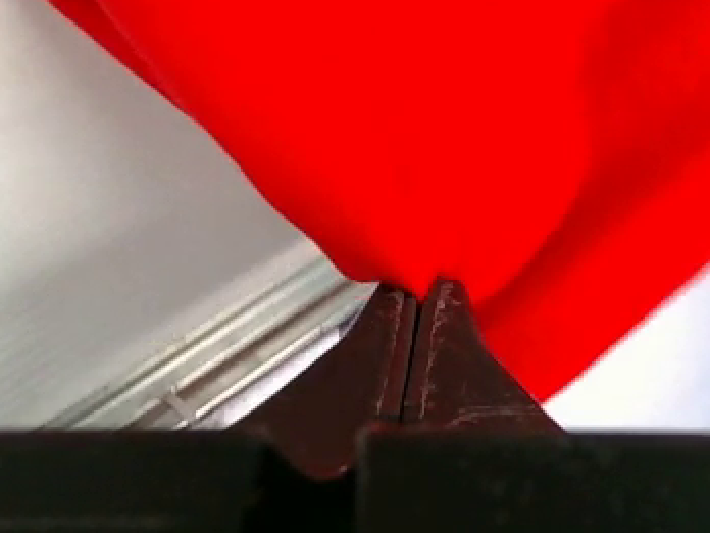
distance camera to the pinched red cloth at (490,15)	9 inches
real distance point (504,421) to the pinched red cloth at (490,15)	7 inches
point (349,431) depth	3 inches
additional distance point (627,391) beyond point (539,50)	11 inches
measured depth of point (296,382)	4 inches
